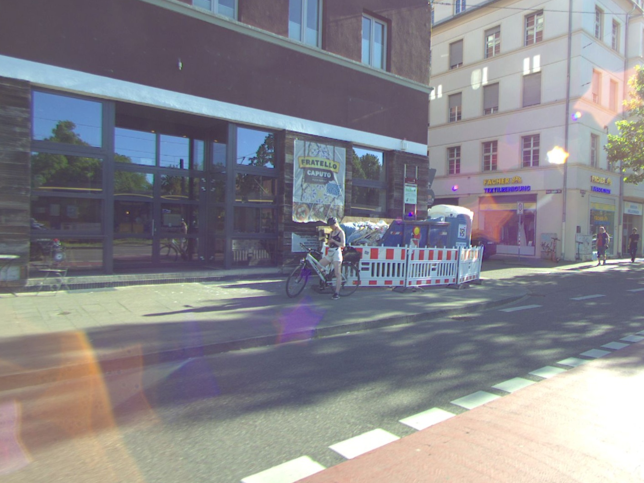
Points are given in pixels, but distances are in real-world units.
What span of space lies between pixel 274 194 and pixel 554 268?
40.6ft

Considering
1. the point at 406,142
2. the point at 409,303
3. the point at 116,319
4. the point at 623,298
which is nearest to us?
the point at 116,319

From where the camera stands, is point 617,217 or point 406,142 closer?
point 406,142

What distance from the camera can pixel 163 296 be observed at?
9.07m

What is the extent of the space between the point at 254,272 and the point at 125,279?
9.96ft

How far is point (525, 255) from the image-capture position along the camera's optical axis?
970 inches

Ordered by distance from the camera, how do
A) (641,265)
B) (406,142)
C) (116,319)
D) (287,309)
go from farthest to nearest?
(641,265), (406,142), (287,309), (116,319)

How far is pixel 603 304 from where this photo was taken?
963 centimetres

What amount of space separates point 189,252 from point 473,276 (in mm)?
8300

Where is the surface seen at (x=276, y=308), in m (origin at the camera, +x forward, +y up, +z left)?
(8.20, -1.15, 0.80)

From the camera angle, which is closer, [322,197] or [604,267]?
[322,197]

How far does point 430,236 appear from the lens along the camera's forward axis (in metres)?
12.3

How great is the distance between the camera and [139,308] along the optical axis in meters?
7.92

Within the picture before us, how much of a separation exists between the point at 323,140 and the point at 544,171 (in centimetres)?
1663

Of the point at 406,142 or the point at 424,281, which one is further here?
the point at 406,142

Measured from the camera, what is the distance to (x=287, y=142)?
12409 mm

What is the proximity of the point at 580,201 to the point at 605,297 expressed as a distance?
46.5 feet

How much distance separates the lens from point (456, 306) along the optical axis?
8986 millimetres

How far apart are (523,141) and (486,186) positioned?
131 inches

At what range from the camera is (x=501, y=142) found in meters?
26.4

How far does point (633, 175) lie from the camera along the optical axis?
2092 cm

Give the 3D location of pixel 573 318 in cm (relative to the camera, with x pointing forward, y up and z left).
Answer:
(813, -138, -469)

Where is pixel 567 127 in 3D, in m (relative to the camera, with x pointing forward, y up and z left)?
(23.21, 5.84, -13.12)
